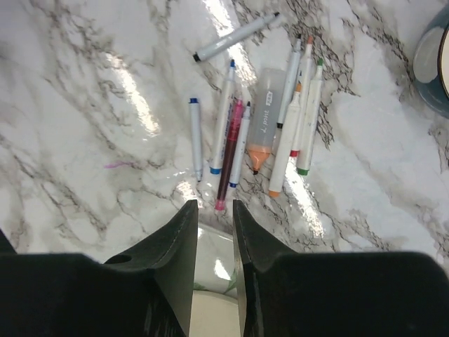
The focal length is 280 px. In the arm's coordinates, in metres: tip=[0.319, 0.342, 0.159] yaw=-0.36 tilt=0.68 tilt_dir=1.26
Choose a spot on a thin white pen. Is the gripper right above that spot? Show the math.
Thin white pen: at (236, 171)
Spot straight below the gripper: (225, 163)
Gap right in the image ~ 0.011 m
Gap up in the image ~ -0.009 m
Image right, in the arm's axes = (cos(yaw), sin(yaw)) = (cos(-0.36), sin(-0.36)) = (0.936, -0.352)
Image up, in the arm's axes = (-sin(yaw), cos(yaw)) = (0.352, 0.936)
Move = gap right * image right + gap up * image up = 0.011 * (0.936, -0.352) + (-0.009) * (0.352, 0.936) = (0.007, -0.012) m
Goal = tip + move = (0.319, 0.342) + (0.007, -0.012) = (0.326, 0.330) m
Distance to move = sqrt(0.007**2 + (-0.012)**2) = 0.014 m
Lined up (within 0.02 m)? 0.014 < 0.02, so yes
